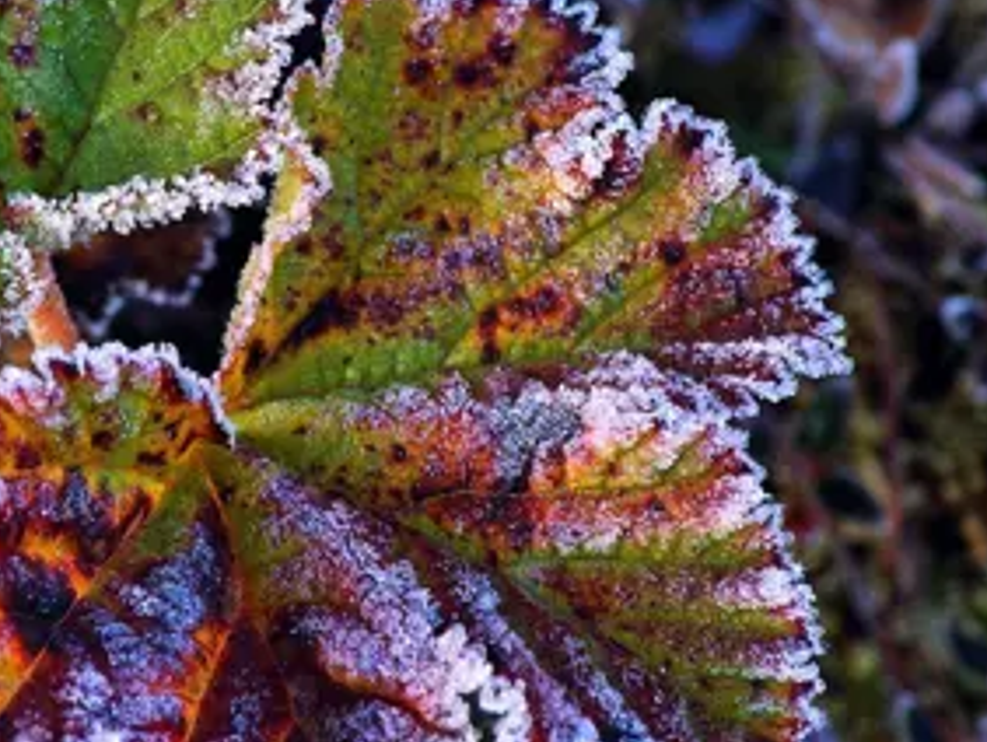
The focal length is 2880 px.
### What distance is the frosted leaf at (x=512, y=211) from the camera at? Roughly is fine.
17 centimeters.

